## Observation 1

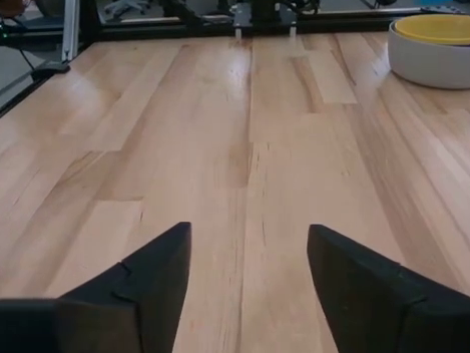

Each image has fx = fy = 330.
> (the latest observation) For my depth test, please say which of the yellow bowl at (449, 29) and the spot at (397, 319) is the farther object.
The yellow bowl at (449, 29) is the farther one.
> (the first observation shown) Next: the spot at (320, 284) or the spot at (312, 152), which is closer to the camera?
The spot at (320, 284) is closest.
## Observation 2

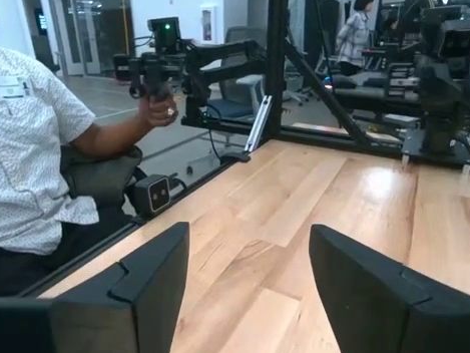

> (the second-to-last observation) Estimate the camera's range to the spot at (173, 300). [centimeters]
The camera is 8.1 centimetres from the spot at (173, 300).
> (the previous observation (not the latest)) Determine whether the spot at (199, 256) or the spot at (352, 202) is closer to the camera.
The spot at (199, 256) sits closer.
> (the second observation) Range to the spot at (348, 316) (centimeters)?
I'd say 8.2 centimetres.
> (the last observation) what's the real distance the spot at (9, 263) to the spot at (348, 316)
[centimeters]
Close to 71.3 centimetres.
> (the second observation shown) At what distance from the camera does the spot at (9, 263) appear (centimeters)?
60.7 centimetres from the camera.
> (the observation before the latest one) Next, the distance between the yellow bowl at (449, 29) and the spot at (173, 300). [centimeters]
Somewhere around 54.9 centimetres.
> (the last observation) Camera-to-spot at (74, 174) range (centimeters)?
The spot at (74, 174) sits about 84.4 centimetres away.
